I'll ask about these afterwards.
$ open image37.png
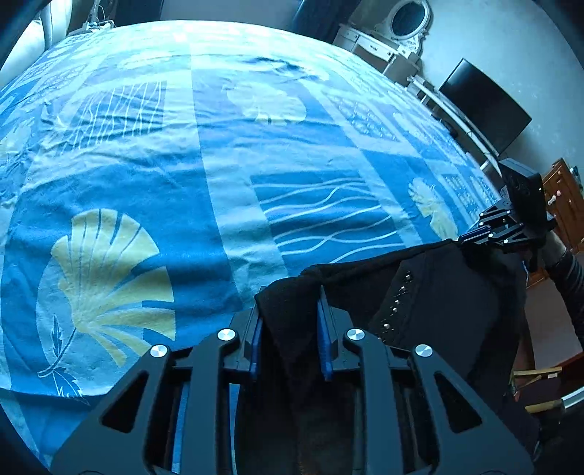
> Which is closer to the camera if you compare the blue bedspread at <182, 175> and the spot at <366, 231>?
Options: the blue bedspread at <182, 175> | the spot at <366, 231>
the blue bedspread at <182, 175>
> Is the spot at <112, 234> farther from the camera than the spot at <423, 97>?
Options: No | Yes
No
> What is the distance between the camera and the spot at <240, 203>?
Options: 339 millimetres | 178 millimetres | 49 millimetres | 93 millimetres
178 millimetres
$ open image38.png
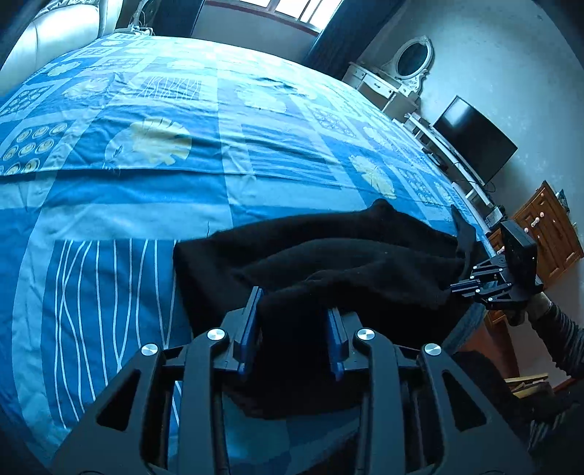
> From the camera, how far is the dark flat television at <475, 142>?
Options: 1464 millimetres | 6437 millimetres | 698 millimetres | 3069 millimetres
1464 millimetres
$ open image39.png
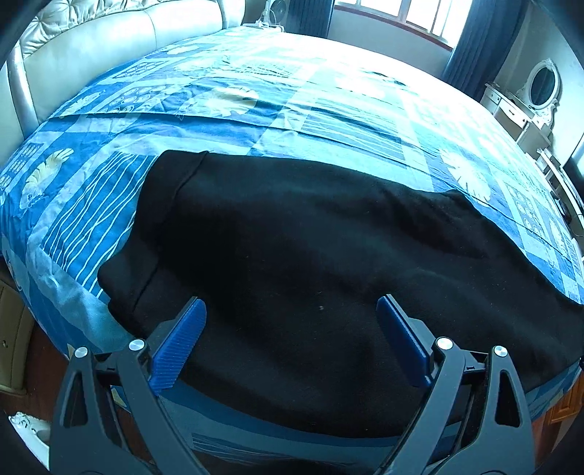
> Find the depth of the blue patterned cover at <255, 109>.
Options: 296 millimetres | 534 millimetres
296 millimetres
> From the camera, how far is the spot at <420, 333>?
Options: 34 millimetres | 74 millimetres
74 millimetres
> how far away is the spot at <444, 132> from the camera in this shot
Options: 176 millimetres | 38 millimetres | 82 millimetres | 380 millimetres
380 millimetres
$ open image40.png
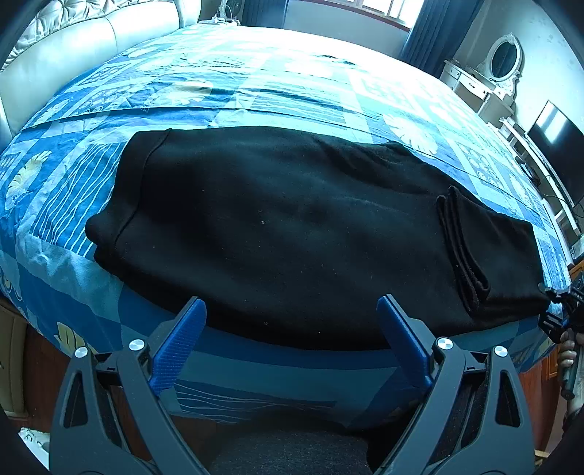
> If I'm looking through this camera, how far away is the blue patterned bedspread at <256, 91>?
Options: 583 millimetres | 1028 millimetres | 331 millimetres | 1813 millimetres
331 millimetres
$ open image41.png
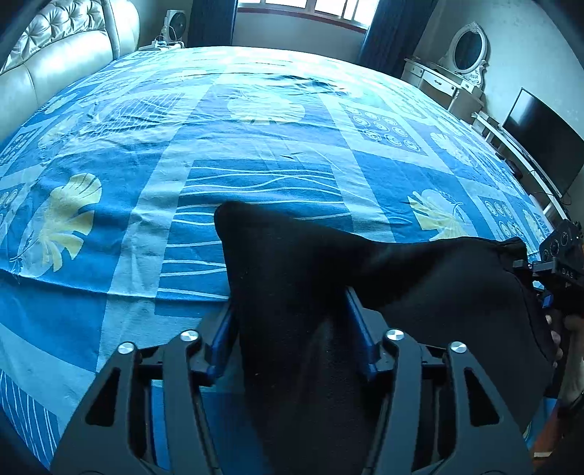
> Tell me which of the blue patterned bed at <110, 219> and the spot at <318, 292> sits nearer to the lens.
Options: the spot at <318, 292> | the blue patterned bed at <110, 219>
the spot at <318, 292>
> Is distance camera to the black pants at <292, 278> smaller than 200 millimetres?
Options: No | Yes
Yes
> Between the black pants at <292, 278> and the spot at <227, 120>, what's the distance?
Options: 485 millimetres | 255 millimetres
255 millimetres
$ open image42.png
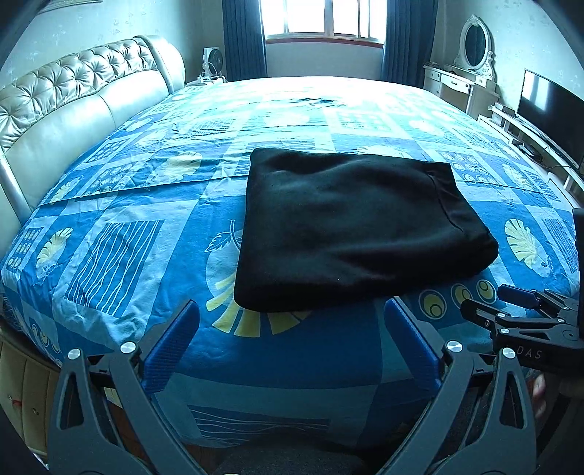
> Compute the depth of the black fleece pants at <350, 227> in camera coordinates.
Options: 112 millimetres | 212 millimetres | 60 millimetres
212 millimetres
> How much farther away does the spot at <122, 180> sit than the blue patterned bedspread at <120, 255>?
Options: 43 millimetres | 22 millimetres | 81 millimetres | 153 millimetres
153 millimetres
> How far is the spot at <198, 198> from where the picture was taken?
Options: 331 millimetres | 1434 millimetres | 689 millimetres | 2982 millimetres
331 millimetres
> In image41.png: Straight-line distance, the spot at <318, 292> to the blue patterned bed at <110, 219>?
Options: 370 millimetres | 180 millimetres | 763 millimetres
180 millimetres
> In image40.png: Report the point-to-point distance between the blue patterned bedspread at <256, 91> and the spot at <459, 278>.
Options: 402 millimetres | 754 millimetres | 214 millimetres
402 millimetres
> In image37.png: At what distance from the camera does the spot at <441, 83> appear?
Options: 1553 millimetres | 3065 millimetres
1553 millimetres
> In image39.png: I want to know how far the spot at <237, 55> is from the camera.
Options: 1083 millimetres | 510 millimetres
510 millimetres
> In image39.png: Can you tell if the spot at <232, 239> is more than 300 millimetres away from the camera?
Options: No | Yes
No
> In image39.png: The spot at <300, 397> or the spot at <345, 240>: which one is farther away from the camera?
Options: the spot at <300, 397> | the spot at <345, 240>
the spot at <345, 240>
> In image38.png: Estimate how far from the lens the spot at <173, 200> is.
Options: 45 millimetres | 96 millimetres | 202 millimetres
202 millimetres
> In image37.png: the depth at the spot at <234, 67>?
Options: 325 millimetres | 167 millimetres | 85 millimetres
325 millimetres
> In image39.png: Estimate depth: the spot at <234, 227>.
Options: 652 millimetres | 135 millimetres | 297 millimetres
135 millimetres
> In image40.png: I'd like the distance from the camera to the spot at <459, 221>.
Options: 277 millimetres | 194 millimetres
194 millimetres
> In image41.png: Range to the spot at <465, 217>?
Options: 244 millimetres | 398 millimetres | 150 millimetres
244 millimetres
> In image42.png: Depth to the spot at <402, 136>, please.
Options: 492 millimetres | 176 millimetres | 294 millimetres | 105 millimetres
492 millimetres
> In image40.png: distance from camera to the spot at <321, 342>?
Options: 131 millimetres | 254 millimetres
131 millimetres
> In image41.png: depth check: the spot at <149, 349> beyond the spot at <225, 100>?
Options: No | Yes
No
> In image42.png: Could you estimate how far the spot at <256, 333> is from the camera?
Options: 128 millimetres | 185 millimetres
185 millimetres
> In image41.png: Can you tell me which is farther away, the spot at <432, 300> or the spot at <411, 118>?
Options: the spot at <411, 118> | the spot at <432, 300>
the spot at <411, 118>
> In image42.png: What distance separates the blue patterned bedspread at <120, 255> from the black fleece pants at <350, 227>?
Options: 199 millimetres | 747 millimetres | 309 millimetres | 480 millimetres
309 millimetres
